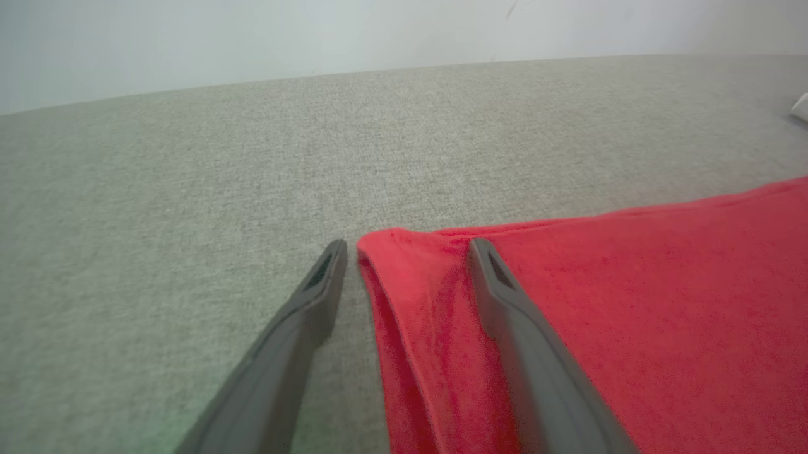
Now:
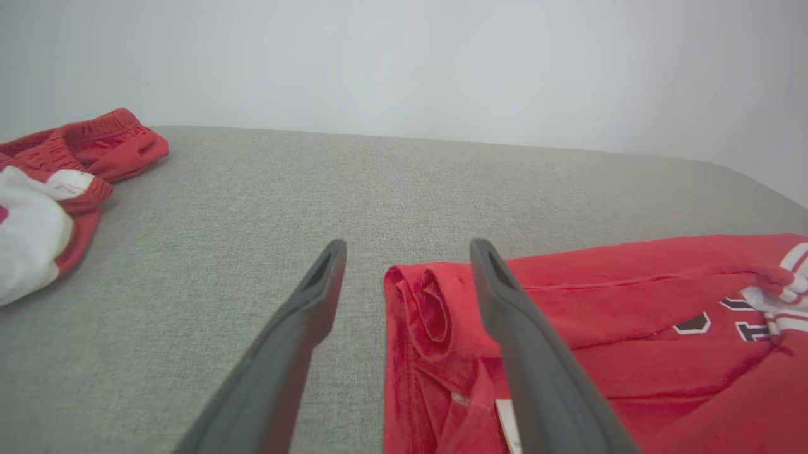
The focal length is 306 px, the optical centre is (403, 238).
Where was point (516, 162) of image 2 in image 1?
[615, 107]
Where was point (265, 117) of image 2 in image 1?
[158, 61]
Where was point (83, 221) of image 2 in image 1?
out of view
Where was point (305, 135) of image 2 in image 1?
[199, 94]
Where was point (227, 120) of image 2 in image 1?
[100, 76]
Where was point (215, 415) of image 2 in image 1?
on the gripper
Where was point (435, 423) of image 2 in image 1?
moved
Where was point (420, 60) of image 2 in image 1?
out of view
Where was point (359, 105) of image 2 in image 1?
[307, 19]
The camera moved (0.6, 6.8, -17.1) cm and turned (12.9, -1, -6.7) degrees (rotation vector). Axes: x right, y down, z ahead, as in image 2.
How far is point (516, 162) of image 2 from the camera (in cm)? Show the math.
Match in image 1: (615, 107)
Lens distortion: small
With the camera's turn undone = (615, 107) rotated by (-12.9, 1, 6.7) degrees = (620, 205)
Parallax in x = 620 - 516 = 104 px
Pixels from centre = 620 - 403 = 217 px
Depth = (focal length * move right - pixels from centre * move ahead) / parallax = (306 * 0.6 - 217 * (-17.1)) / 104 = (183.6 - (-3710.7)) / 104 = 3894.3 / 104 = 37.4 cm
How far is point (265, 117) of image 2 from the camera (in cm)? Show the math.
Match in image 1: (158, 61)
Lens distortion: too large to triangulate
Estimated depth ~ 51.5 cm
